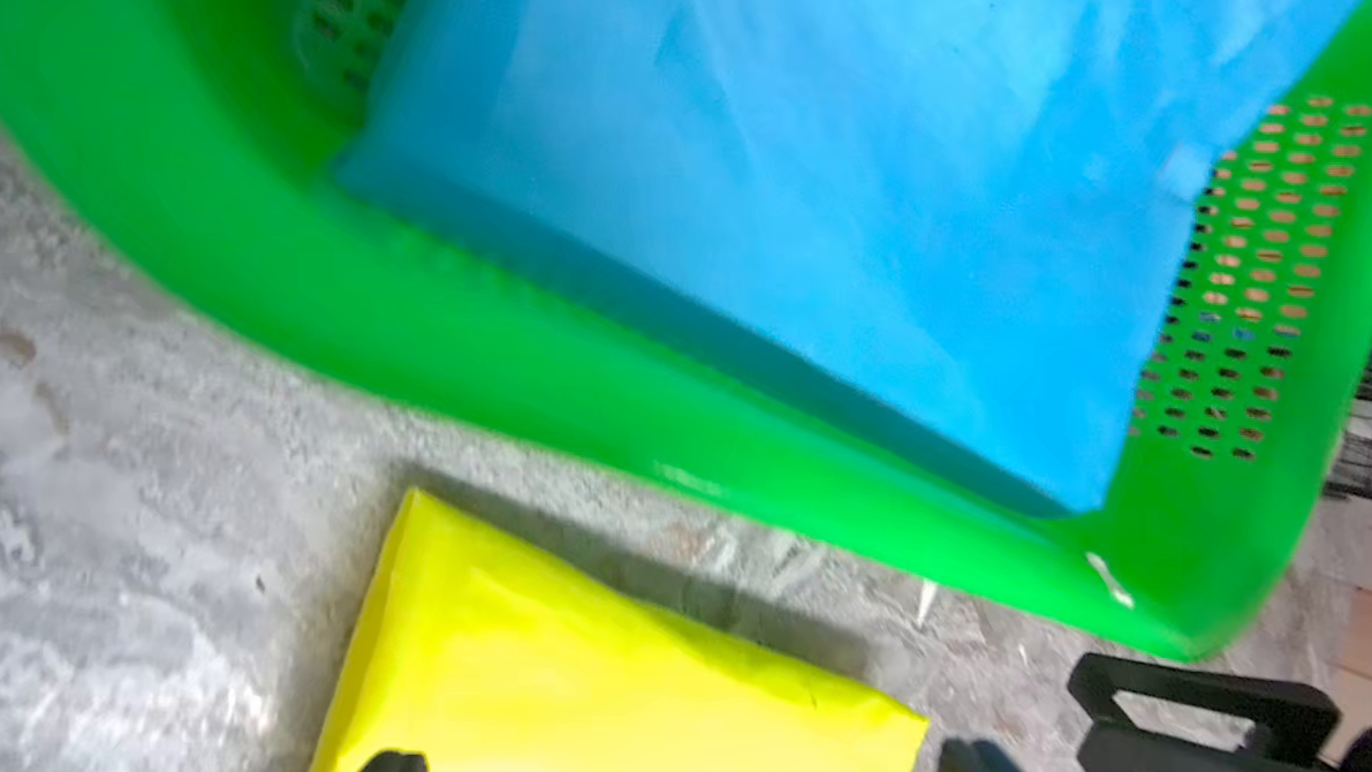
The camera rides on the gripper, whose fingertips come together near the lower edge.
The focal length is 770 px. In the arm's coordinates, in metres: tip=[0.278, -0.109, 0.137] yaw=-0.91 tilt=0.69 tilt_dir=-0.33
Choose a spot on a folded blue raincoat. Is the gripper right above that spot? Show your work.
Folded blue raincoat: at (851, 20)
Spot straight below the gripper: (429, 512)
Offset right in the image ≈ 0.071 m
Offset up in the image ≈ 0.101 m
Image right, in the arm's axes = (cos(yaw), sin(yaw)) = (cos(-0.91), sin(-0.91)) = (0.614, -0.790)
Image up, in the arm's axes = (-sin(yaw), cos(yaw)) = (0.790, 0.614)
Move = offset right * image right + offset up * image up = 0.071 * (0.614, -0.790) + 0.101 * (0.790, 0.614) = (0.123, 0.006) m
Goal = tip + move = (0.278, -0.109) + (0.123, 0.006) = (0.401, -0.103) m
Length of the move = sqrt(0.123^2 + 0.006^2) = 0.123 m
Lined up (within 0.02 m)? 0.123 >= 0.02, so no
